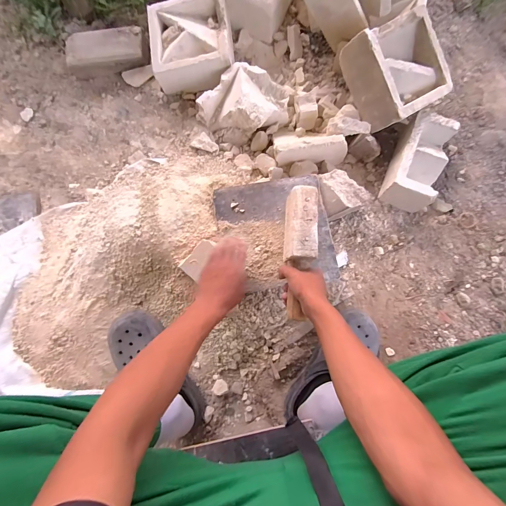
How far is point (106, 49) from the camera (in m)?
0.787
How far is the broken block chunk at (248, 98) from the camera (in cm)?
75.8
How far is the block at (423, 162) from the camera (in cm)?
70.3
